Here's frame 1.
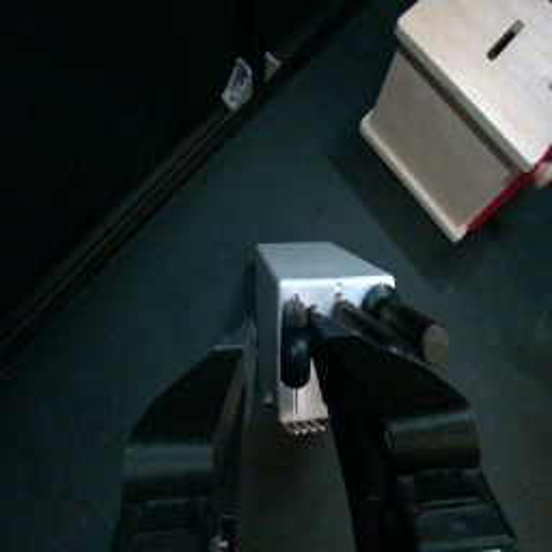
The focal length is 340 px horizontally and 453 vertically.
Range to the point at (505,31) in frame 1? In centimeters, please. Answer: 27 cm
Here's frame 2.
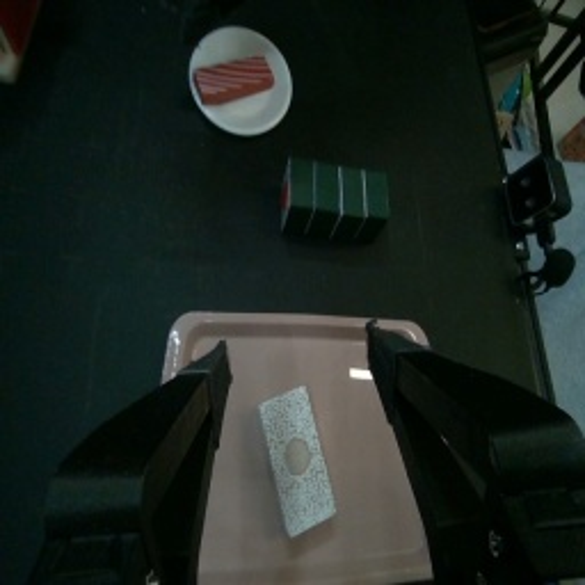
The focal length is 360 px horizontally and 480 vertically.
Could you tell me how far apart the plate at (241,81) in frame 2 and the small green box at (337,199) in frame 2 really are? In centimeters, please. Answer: 13 cm
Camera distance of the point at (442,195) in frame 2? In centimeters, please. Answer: 37 cm
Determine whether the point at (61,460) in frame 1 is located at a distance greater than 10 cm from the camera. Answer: yes
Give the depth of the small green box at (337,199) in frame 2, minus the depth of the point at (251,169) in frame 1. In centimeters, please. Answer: -5 cm
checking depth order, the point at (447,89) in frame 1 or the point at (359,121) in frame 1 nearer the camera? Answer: the point at (447,89) in frame 1
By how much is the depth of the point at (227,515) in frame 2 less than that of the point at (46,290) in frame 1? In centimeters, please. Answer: 4 cm
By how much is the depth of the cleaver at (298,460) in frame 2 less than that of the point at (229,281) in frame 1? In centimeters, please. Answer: 6 cm
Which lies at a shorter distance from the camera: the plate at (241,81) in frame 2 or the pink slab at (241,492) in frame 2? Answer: the pink slab
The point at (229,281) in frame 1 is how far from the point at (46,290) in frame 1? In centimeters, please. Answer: 16 cm
